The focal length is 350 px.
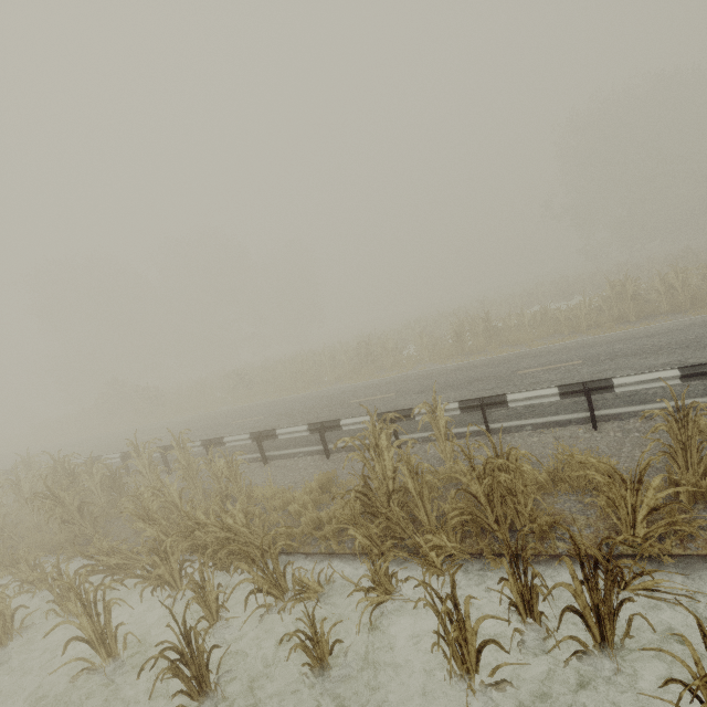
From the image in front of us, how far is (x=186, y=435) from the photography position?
51.0ft

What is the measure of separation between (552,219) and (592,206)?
502 centimetres

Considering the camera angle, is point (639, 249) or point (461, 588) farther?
point (639, 249)

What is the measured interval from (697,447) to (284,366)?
1982 cm

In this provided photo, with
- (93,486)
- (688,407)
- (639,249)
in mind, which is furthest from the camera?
(639,249)

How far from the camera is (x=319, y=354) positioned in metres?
21.2

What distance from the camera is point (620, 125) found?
3234 centimetres

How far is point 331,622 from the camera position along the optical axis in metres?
5.20

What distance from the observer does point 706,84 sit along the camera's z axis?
33.8 metres

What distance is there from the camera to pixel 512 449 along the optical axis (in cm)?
439

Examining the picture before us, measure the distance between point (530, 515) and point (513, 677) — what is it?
6.16 feet

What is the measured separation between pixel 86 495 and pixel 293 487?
6.18m

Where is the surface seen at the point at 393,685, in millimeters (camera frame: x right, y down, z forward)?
(475, 3914, 4168)

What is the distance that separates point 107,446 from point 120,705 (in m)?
16.2

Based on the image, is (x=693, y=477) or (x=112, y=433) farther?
(x=112, y=433)

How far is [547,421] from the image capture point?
761cm

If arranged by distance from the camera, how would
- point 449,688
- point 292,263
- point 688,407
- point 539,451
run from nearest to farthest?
point 449,688
point 688,407
point 539,451
point 292,263

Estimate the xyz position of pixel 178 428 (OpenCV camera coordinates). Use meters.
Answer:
(-8.82, 3.75, 17.80)

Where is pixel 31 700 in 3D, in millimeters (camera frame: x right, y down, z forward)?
(-4864, 5248, 5340)

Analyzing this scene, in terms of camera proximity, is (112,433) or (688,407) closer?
(688,407)

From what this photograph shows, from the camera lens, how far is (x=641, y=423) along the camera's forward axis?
670 centimetres
